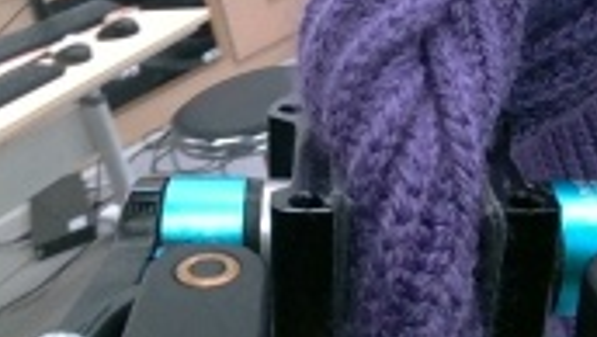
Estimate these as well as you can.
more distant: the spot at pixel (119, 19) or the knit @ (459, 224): spot at pixel (119, 19)
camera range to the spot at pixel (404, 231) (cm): 8
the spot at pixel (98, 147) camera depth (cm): 202
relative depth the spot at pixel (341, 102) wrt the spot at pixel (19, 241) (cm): -227
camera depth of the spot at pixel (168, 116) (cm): 294
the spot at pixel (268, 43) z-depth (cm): 315
